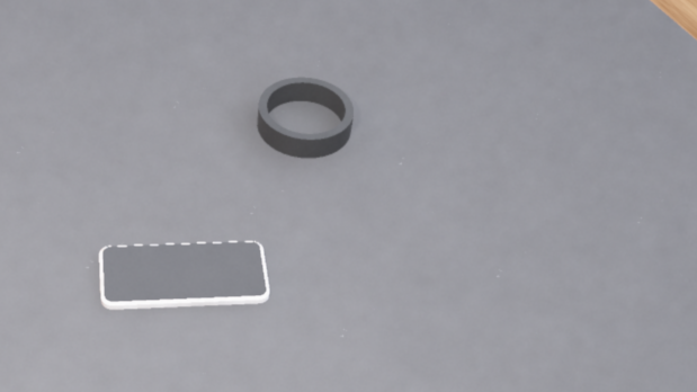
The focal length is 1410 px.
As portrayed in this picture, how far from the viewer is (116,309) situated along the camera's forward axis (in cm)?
117.0

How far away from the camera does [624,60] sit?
1.498 meters

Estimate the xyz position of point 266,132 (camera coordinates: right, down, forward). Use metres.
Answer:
(-0.078, -0.061, 1.334)

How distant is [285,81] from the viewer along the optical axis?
1.374m

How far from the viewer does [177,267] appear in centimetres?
120.3

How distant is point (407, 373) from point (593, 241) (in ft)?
0.805

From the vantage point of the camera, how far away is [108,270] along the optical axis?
3.909ft

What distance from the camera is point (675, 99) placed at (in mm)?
1458

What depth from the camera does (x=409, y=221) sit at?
128.7 cm

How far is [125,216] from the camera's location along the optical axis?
1251 mm

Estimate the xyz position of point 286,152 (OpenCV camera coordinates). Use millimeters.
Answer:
(-59, -41, 1332)

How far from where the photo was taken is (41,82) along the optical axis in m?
1.371

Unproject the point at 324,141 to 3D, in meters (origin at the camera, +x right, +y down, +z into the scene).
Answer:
(-0.022, -0.051, 1.323)
